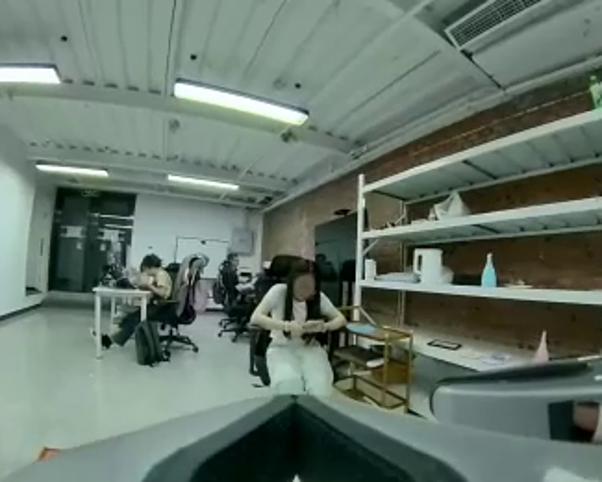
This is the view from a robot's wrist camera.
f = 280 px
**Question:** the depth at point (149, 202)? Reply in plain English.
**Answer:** About 467 centimetres.

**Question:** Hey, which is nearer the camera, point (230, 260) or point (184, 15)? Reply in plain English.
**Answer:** Looks like point (184, 15).

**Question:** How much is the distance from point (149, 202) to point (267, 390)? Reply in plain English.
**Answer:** Roughly 400 centimetres.

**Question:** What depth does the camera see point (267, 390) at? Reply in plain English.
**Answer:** Maybe 221 centimetres.

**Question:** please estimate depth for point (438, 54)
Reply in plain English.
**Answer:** Around 188 centimetres.

